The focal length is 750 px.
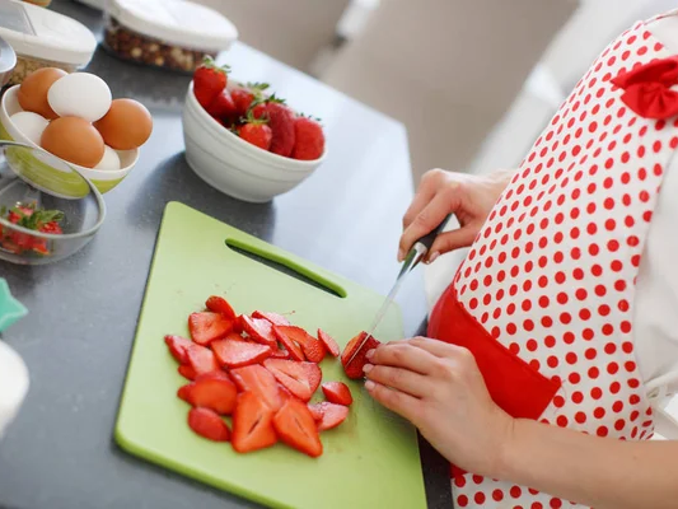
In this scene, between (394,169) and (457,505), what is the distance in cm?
90

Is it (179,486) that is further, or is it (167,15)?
(167,15)

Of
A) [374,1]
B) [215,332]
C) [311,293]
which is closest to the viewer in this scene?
[215,332]

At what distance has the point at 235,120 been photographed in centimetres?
117

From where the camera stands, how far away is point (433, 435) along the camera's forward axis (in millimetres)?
848

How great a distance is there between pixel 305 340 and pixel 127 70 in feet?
2.39

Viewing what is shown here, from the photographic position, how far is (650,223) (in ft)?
2.66

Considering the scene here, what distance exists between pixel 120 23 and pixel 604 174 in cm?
92

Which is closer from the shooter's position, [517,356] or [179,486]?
[179,486]

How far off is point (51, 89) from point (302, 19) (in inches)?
63.9

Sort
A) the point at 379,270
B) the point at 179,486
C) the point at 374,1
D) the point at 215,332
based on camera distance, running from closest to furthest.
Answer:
the point at 179,486 → the point at 215,332 → the point at 379,270 → the point at 374,1

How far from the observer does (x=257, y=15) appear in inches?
94.0

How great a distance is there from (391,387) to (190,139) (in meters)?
0.51

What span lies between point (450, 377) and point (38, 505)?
1.47 feet

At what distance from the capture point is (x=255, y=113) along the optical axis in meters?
1.15

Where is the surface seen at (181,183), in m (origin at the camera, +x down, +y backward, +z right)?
(-0.11, -1.15, -0.24)

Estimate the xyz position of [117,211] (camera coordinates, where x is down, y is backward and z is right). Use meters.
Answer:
(-0.06, -1.00, -0.29)

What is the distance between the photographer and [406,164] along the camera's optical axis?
1.72m

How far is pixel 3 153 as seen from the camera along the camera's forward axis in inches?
33.2

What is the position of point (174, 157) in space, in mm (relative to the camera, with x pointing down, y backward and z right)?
(-157, -1212, -265)

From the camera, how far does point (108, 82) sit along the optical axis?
130 cm

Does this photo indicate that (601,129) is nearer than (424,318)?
Yes

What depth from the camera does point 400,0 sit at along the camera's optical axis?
238 cm
